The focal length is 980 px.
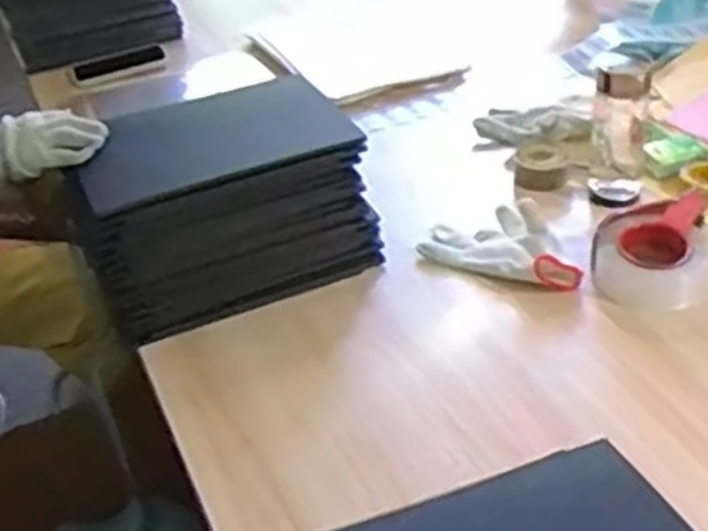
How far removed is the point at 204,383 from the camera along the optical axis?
1.052 metres

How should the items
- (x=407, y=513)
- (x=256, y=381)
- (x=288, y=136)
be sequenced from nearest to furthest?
(x=407, y=513), (x=256, y=381), (x=288, y=136)

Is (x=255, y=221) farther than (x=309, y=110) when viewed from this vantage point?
No

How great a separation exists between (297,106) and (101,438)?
24.81 inches

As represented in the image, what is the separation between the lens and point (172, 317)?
3.644ft

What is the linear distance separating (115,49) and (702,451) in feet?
4.144

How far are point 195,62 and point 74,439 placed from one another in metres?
0.686

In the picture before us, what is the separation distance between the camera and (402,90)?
155.1 centimetres

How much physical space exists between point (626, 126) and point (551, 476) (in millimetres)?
536

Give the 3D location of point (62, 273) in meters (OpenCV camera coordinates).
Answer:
(-0.429, 0.011, 1.429)

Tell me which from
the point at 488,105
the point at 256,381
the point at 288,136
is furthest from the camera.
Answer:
the point at 488,105

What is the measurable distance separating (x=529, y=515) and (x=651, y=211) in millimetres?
497

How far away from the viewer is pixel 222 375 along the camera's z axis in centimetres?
105.8

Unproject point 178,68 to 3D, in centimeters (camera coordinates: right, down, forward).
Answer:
(-31.3, -35.2, 172.9)

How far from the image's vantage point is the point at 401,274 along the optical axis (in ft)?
3.876

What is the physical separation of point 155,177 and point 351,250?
0.253 m

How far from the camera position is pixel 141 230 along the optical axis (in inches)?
41.83

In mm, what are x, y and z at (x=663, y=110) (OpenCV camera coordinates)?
(448, -224, 1412)

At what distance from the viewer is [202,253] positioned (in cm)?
109.8

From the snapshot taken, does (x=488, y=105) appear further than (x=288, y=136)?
Yes

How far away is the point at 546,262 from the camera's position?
110.9 centimetres

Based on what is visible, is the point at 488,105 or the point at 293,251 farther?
the point at 488,105

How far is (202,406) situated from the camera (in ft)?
3.362
